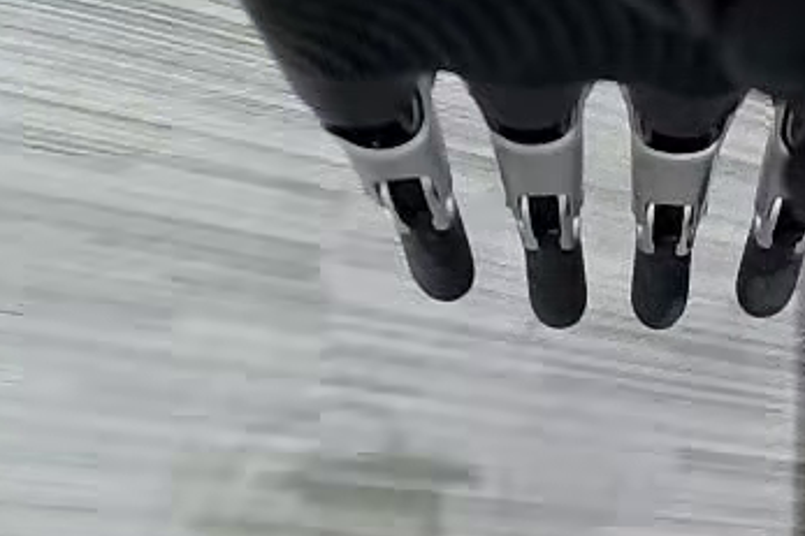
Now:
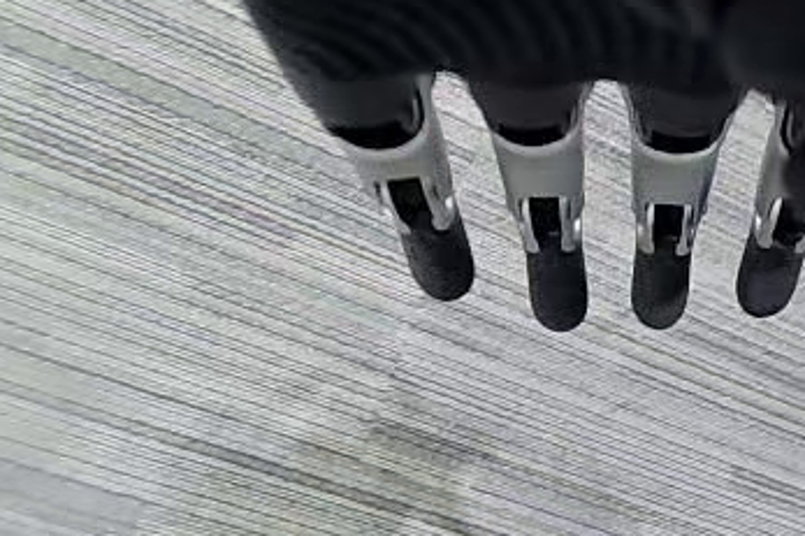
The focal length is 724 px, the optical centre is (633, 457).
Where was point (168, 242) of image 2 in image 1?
[48, 351]
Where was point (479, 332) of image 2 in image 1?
[393, 372]
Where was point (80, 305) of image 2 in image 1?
out of view
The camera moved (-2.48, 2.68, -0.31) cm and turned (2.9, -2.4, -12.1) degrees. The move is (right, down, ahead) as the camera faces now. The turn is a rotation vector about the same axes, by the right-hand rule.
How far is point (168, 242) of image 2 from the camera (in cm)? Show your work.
Match in image 1: (48, 351)
Lens distortion: small
Without the rotation = (48, 351) rotated by (-2.9, 2.4, 12.1) degrees = (131, 279)
Shift in x = 131 - 168 = -37 px
Pixels from centre = 131 - 633 = -502 px
Depth = (focal length * move right - pixels from centre * move ahead) / shift = (724 * (-2.48) - (-502) * (-0.31)) / (-37) = (-1795.52 - 155.62) / (-37) = -1951.14 / (-37) = 52.7 cm
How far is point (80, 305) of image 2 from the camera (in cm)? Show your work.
Match in image 1: out of view, so can't triangulate
Depth by eye ≈ 50.9 cm
